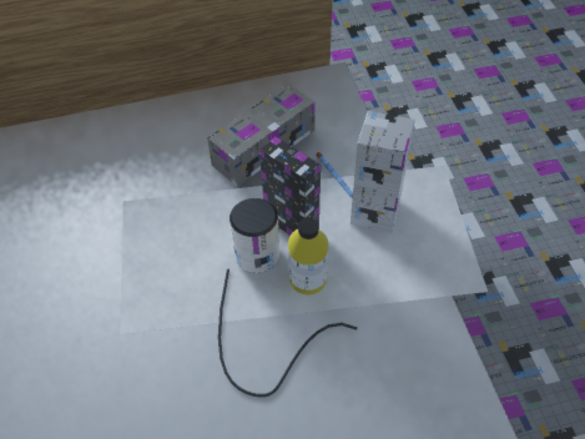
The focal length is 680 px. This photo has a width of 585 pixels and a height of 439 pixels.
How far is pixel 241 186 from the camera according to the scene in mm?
1218

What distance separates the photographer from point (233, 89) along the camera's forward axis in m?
1.369

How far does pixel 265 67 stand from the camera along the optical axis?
1.546 metres

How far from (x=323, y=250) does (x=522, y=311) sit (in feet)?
3.476

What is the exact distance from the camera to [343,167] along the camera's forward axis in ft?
4.069

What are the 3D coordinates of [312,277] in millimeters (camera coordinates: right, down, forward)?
(30, 88, 1042)

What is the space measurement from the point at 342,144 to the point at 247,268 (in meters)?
0.326

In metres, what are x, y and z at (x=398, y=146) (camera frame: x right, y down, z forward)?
(0.153, -0.106, 0.999)

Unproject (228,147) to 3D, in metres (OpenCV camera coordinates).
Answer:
(-0.109, -0.123, 1.172)

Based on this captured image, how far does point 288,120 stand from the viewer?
1.210 m

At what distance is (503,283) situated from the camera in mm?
1926

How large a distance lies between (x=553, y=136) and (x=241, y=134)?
1.421 m

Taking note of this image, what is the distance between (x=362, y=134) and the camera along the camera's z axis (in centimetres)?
101.5

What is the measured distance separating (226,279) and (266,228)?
128mm

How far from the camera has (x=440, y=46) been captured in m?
2.532

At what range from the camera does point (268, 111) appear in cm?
122.3
